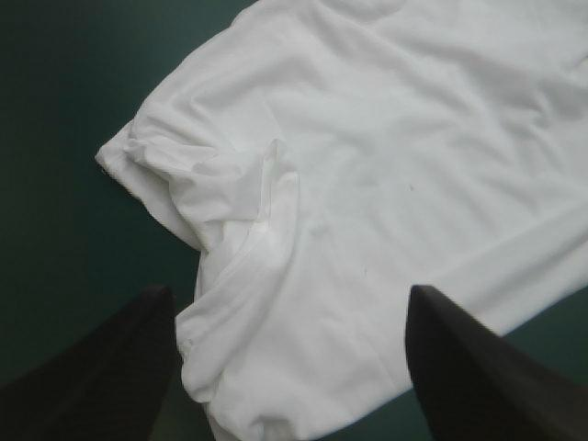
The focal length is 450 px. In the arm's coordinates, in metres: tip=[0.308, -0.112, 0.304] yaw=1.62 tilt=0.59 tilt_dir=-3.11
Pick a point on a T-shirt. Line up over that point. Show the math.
T-shirt: pixel (386, 164)
Going straight down, the gripper lands at: (292, 308)
Offset right in the image ≈ 0.070 m
Offset up in the image ≈ 0.096 m
Image right, in the arm's axes = (cos(yaw), sin(yaw)) = (cos(1.62), sin(1.62)) = (-0.049, 0.999)
Image up, in the arm's axes = (-sin(yaw), cos(yaw)) = (-0.999, -0.049)
Move = offset right × image right + offset up × image up = 0.070 × (-0.049, 0.999) + 0.096 × (-0.999, -0.049) = (-0.099, 0.065) m
Target = tip + move = (0.308, -0.112) + (-0.099, 0.065) = (0.209, -0.047) m
Distance to move = √((-0.099)² + 0.065²) = 0.118 m
Already lined up (within 0.02 m)? 0.118 ≥ 0.02, so no
